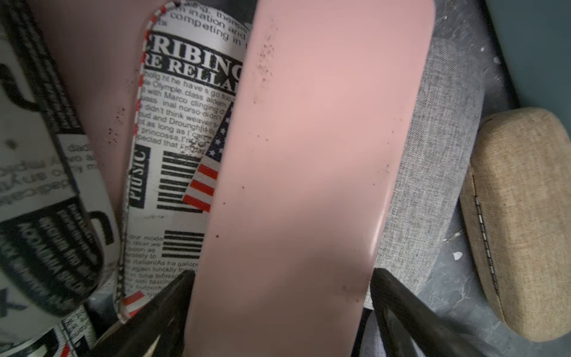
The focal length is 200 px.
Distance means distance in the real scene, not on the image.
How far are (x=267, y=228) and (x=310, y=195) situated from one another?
0.019 meters

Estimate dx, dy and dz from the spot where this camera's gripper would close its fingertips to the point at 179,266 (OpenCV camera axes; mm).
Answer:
(-53, -5, 6)

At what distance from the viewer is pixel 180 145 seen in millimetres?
89

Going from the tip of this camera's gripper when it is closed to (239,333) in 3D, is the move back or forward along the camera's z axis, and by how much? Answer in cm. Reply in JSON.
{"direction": "back", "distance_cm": 1.9}

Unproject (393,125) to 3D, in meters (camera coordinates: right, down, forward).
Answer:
(0.041, -0.016, 0.075)

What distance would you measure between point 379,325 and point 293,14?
4.83 inches

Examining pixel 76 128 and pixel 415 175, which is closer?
pixel 76 128

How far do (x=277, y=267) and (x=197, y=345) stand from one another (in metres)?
0.041

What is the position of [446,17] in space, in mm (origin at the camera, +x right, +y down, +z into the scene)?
(111, -98, 137)

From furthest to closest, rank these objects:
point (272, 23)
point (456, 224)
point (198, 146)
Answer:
point (456, 224) → point (198, 146) → point (272, 23)

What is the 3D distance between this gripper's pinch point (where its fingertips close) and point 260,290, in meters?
0.023

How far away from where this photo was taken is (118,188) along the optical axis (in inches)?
3.69

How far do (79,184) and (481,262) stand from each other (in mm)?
247

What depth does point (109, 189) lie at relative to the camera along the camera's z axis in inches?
3.68

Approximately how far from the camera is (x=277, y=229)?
0.074 m

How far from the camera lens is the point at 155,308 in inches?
2.66

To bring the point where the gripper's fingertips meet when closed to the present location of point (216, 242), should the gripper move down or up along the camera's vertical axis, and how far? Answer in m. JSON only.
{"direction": "up", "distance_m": 0.026}

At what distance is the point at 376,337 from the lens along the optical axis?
126 millimetres

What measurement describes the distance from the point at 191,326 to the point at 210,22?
0.383 feet

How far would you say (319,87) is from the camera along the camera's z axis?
72 millimetres

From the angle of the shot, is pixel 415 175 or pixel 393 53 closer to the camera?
pixel 393 53

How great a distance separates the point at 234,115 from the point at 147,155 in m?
0.047

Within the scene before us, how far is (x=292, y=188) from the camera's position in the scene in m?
0.073

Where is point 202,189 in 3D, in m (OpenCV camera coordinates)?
(-0.039, 0.008, 0.095)

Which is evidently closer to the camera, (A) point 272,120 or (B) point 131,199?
(A) point 272,120

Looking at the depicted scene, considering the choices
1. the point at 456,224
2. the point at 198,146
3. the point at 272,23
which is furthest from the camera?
the point at 456,224

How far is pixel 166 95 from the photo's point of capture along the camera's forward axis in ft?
0.284
